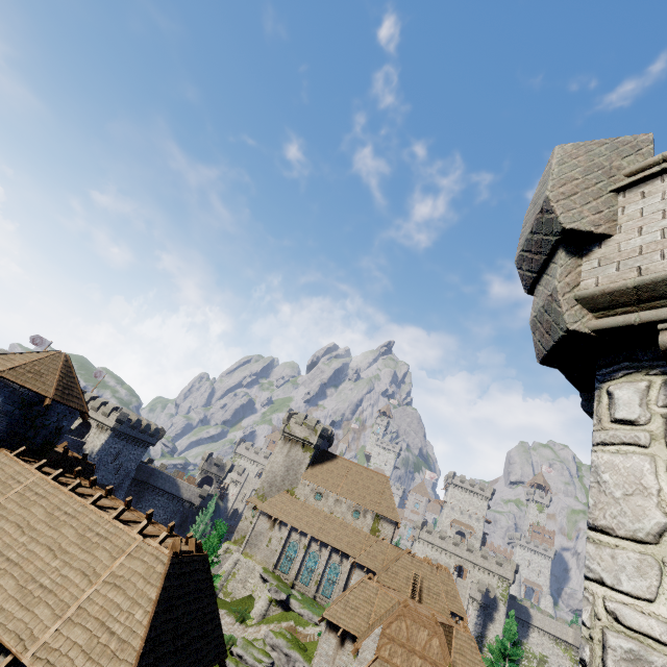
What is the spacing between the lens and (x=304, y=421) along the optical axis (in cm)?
5503

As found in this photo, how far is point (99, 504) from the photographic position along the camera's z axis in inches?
559

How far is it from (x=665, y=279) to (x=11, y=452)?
76.2 ft

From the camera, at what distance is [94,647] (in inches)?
387

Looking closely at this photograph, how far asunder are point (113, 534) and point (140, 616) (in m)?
3.34

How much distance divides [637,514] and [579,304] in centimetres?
213

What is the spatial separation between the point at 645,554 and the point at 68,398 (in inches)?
896

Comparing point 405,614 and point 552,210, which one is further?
point 405,614

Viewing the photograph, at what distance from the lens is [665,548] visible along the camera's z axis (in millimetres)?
2607

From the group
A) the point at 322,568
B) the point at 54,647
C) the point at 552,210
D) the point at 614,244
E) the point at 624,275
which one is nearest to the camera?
the point at 624,275

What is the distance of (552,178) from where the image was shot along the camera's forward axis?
4.61 metres

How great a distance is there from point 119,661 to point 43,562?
15.2 ft

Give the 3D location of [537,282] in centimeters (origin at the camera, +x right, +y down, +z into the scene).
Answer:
(305, -76, 500)

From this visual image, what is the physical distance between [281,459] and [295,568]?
14.9m

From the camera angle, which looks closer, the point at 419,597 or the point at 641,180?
the point at 641,180

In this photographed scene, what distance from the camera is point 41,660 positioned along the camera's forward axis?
9.51m

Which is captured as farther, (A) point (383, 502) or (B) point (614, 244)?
(A) point (383, 502)

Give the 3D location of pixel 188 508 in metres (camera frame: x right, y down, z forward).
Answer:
(-27.78, 33.35, 63.72)

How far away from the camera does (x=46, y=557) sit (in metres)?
11.7

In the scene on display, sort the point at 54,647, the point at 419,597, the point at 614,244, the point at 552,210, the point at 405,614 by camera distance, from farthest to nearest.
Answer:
the point at 419,597, the point at 405,614, the point at 54,647, the point at 552,210, the point at 614,244

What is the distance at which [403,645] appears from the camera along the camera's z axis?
72.7 ft

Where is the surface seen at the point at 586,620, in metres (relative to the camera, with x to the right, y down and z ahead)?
(2.11, 2.40, 2.78)

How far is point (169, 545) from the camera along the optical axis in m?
12.7
